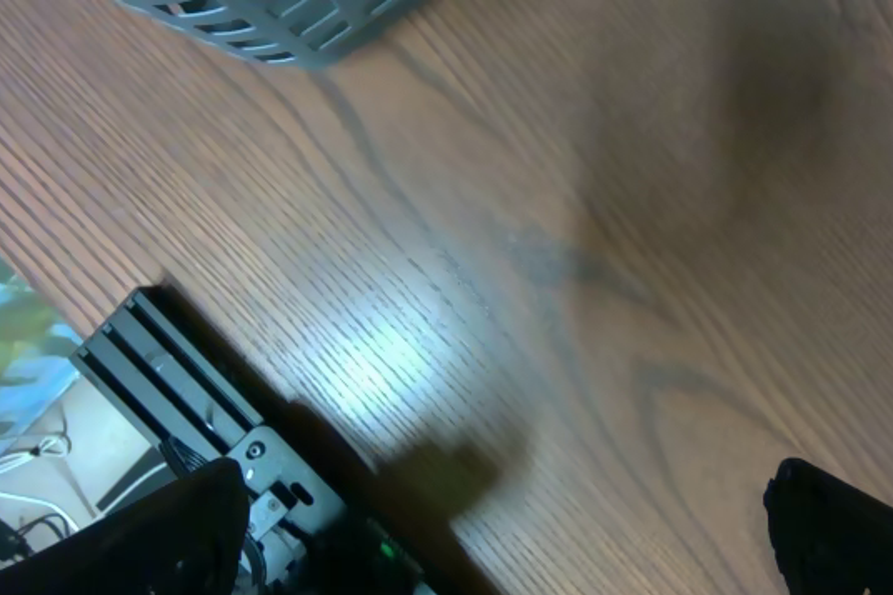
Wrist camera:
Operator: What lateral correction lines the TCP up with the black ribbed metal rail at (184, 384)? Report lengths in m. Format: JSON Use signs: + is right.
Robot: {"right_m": -0.184}
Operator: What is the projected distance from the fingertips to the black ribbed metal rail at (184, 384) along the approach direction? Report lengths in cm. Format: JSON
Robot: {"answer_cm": 18.7}
